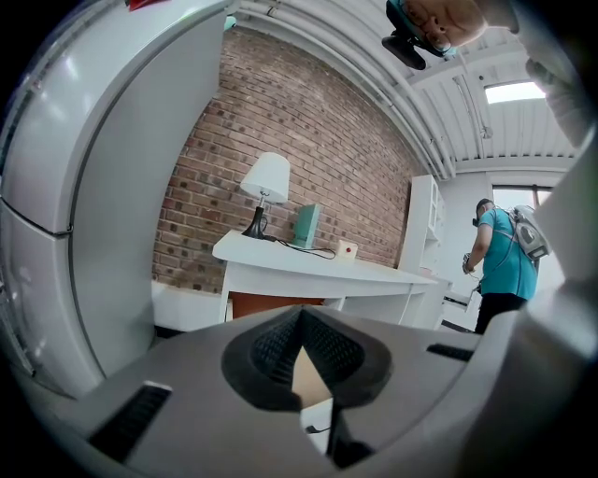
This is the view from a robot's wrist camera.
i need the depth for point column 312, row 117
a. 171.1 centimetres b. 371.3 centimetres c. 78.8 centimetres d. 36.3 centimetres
c.
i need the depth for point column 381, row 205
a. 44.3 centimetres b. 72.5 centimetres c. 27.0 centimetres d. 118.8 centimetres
d.
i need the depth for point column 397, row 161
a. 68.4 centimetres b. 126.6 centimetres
b.
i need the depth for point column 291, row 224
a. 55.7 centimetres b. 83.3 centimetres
b.
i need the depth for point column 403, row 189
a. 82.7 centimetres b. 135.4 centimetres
b.
